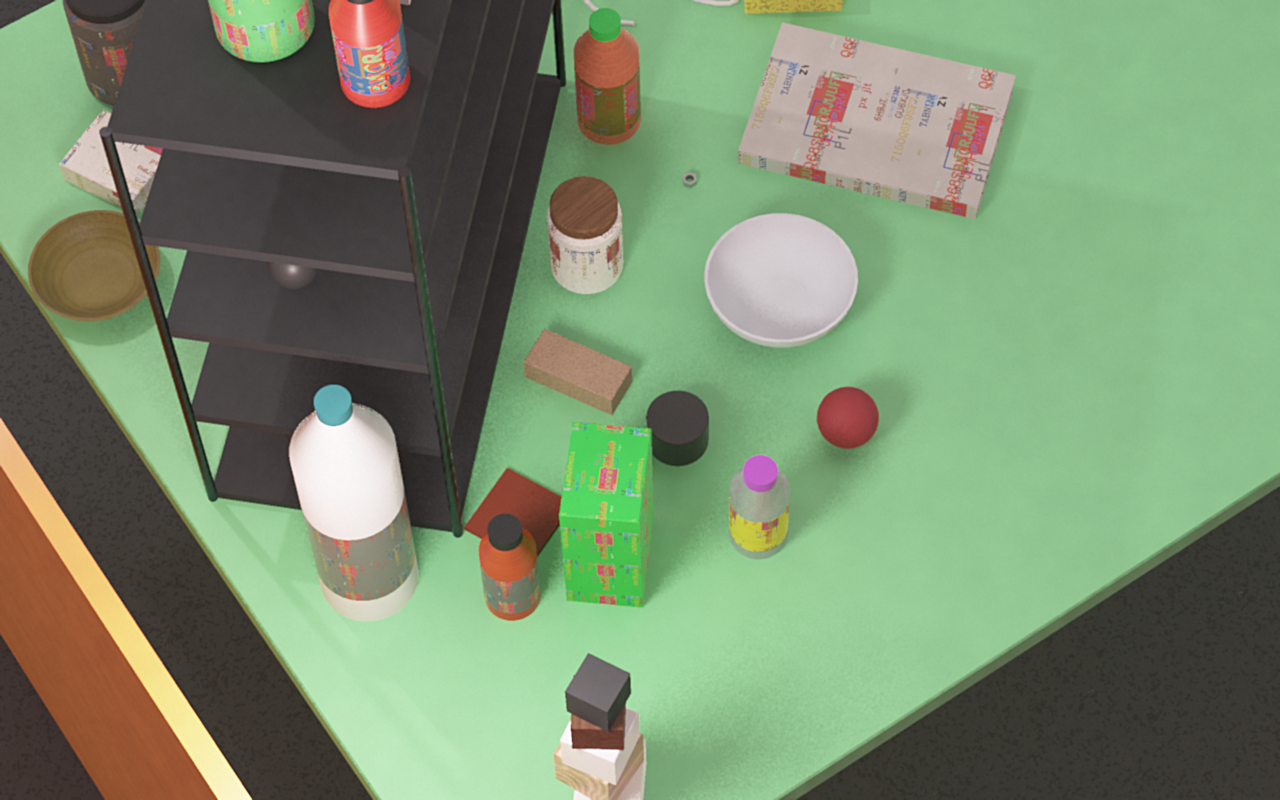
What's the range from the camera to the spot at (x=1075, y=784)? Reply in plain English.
Roughly 3.43 m.

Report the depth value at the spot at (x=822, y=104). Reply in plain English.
Close to 2.88 m.

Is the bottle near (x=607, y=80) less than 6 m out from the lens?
Yes

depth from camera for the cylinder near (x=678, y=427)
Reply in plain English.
That's 2.68 m.

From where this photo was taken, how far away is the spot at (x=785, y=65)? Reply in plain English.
Roughly 2.91 m.

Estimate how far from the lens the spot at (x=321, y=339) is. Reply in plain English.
2.44 m.

